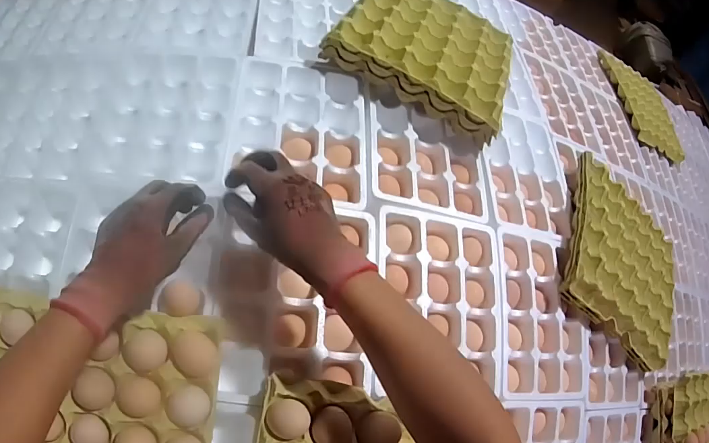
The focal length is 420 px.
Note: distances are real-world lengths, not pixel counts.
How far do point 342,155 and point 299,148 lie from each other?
0.063m

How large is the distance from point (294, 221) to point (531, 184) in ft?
1.607

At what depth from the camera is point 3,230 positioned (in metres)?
0.377

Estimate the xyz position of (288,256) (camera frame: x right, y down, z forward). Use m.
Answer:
(-0.055, 0.029, 0.342)

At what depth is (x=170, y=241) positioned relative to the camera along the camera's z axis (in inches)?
12.40

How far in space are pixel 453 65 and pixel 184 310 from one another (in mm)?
527

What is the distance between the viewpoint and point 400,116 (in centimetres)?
61.9

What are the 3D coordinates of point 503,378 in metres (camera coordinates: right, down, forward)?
(0.209, 0.195, 0.500)

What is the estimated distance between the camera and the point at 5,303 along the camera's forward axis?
1.033 ft

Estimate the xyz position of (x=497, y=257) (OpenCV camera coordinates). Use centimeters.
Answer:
(20.8, 4.5, 56.9)

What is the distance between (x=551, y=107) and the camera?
2.630 feet

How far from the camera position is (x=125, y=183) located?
46.3 cm

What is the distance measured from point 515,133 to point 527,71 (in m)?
0.222

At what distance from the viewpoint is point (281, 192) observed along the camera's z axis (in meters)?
0.353

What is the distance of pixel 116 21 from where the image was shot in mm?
579

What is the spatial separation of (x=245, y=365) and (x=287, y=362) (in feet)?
0.246

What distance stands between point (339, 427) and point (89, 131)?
1.629 ft

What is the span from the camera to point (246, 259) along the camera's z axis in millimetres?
463

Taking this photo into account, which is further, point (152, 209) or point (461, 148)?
point (461, 148)
